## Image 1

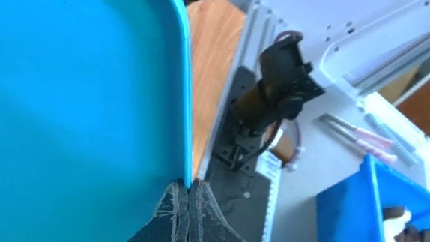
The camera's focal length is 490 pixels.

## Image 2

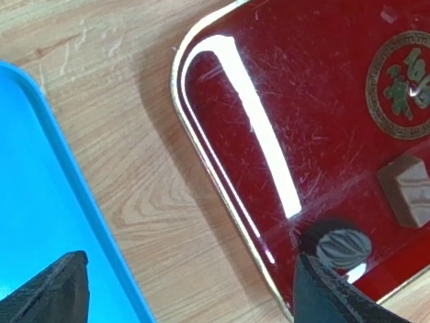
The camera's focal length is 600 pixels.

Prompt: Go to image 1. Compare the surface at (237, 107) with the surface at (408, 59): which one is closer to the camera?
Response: The surface at (237, 107)

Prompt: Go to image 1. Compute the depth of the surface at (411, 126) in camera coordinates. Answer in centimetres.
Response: Roughly 109.3 centimetres

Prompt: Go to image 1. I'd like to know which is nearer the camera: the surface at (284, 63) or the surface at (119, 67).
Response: The surface at (119, 67)

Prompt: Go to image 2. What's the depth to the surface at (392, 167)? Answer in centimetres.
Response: Roughly 31.2 centimetres

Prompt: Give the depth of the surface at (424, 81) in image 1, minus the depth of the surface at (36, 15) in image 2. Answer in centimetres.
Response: 223.8 centimetres

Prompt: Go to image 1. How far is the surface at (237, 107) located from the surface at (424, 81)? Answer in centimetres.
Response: Roughly 204.9 centimetres

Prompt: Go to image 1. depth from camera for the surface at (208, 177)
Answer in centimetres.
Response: Roughly 63.6 centimetres

